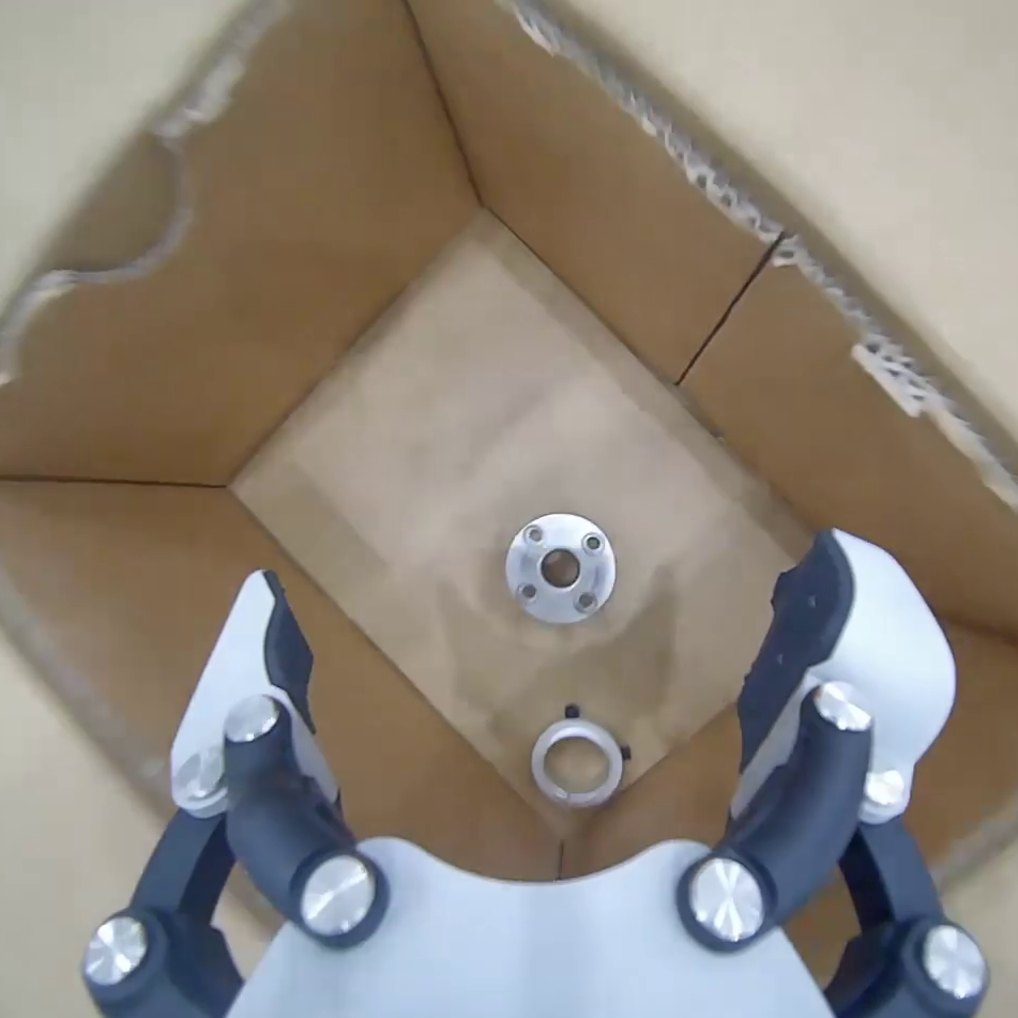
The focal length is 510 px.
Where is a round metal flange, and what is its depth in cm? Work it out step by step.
Position in the image: (558, 563)
Edge pixels: (505, 568), (614, 568)
Span in pixels = 614 - 505 = 109 px
Physical span ~ 5.7 cm
Distance from the camera = focal length * physical span / span in pixels = 510 * 5.7 / 109 = 26.7 cm
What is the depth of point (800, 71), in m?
0.103
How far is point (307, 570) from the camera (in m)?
0.292
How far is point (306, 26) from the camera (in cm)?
13.2
